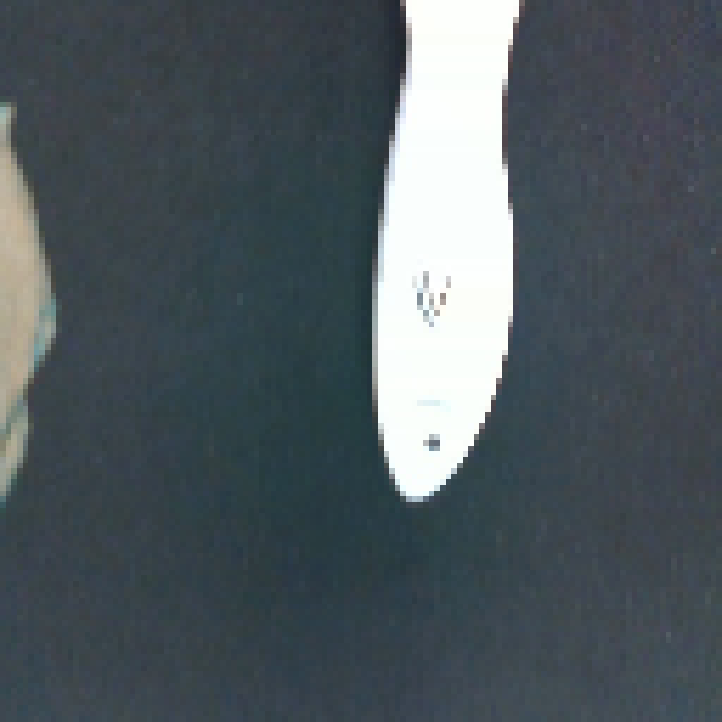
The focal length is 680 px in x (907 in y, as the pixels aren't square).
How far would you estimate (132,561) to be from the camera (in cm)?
18.4

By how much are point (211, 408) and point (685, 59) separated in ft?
0.396

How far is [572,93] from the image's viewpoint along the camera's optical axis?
0.478 feet

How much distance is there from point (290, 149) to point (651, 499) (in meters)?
0.115

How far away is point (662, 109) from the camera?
0.482 ft

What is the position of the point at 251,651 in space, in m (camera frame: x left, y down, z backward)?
(0.031, 0.060, -0.196)

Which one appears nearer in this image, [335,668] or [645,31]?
[645,31]

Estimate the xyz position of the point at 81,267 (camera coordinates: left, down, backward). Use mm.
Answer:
(63, -17, -156)

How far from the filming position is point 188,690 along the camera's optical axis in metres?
0.200

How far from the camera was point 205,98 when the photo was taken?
0.145 metres

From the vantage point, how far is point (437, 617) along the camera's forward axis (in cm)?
19.5

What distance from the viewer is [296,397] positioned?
0.555 feet

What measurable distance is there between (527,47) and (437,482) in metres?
0.076

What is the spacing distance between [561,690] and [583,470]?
0.192 ft

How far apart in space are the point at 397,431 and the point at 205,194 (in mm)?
59

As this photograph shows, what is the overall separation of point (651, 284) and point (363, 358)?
0.223ft

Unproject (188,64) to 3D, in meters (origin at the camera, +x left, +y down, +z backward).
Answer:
(0.035, -0.047, -0.143)

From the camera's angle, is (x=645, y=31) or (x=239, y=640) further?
(x=239, y=640)

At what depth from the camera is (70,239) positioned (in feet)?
0.504

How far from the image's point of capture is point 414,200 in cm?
14.6
